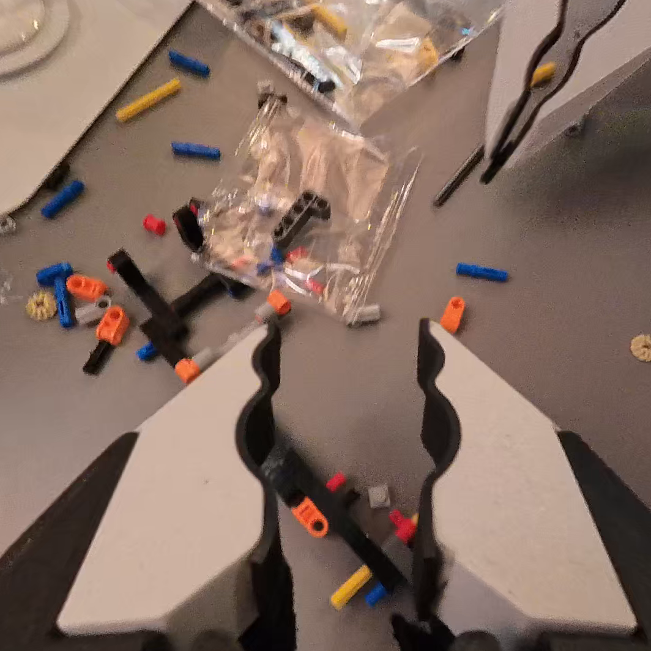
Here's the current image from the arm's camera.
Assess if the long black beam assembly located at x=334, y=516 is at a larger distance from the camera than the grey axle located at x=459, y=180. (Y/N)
N
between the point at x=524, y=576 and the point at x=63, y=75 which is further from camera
The point at x=63, y=75
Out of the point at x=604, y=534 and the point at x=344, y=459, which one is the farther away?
The point at x=344, y=459
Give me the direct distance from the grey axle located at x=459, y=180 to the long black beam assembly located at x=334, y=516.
About 18 cm
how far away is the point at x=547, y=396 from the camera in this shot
About 21 cm
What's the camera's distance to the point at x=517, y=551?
About 7 cm
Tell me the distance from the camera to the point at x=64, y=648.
About 6 cm
